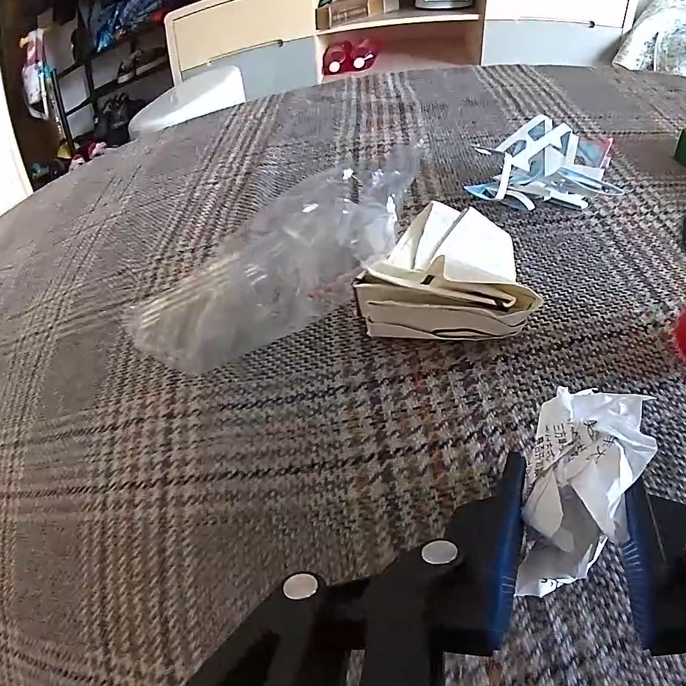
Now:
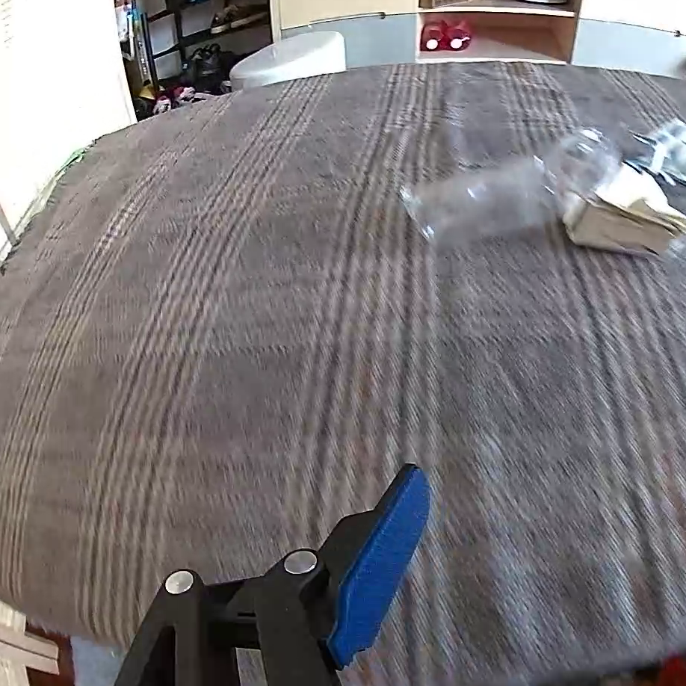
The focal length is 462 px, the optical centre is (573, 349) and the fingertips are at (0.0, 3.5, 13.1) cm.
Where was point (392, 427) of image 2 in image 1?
[156, 641]
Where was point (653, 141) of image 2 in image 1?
[501, 153]
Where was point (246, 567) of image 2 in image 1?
out of view
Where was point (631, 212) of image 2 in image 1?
[421, 288]
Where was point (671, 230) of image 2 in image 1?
[491, 306]
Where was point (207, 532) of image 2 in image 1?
out of view
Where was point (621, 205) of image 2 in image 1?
[409, 275]
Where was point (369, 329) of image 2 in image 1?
[130, 501]
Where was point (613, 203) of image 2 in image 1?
[389, 278]
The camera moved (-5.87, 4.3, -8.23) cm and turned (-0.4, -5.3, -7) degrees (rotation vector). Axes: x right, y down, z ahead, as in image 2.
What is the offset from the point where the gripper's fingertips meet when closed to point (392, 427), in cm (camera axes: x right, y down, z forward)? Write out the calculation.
Same point in image 1: (156, 641)
Lens distortion: too large to triangulate
Estimated depth: about 16.7 cm
Right of the camera: about -7.0 cm
Down from the camera: about 3.0 cm
From the fingertips = (right, down, depth) - fingertips = (-7.0, 3.0, 16.7) - (0.0, 3.5, 13.1) = (-7.0, -0.5, 3.6) cm
Is that point where the fingertips would close? no
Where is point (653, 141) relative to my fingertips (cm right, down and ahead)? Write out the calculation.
Same point in image 1: (501, 153)
Lens distortion: too large to triangulate
Estimated depth: about 28.6 cm
Right of the camera: about 5.4 cm
Down from the camera: about -14.1 cm
From the fingertips = (right, down, depth) - fingertips = (5.4, -14.1, 28.6) - (0.0, 3.5, 13.1) = (5.4, -17.6, 15.5) cm
Is that point where the fingertips would close? no
